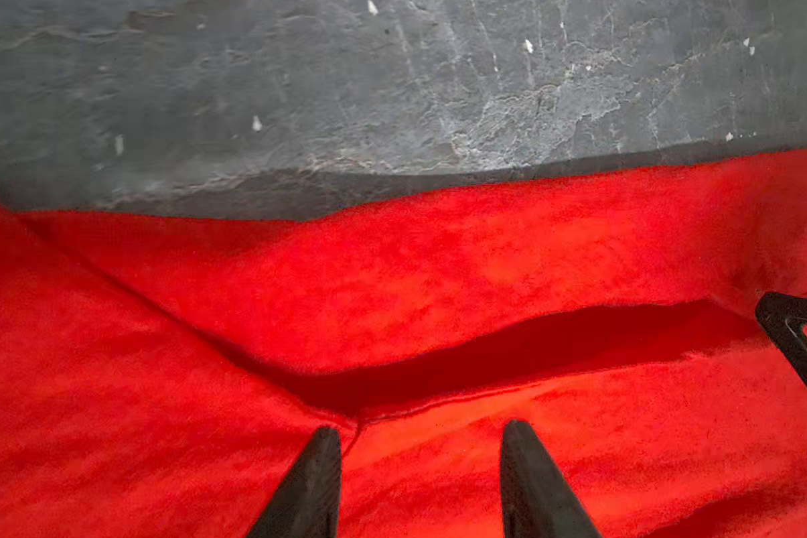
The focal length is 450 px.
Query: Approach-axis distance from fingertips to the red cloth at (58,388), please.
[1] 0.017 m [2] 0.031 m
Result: 2
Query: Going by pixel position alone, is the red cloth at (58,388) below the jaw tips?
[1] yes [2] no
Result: 2
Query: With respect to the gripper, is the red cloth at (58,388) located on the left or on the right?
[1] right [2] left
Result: 2
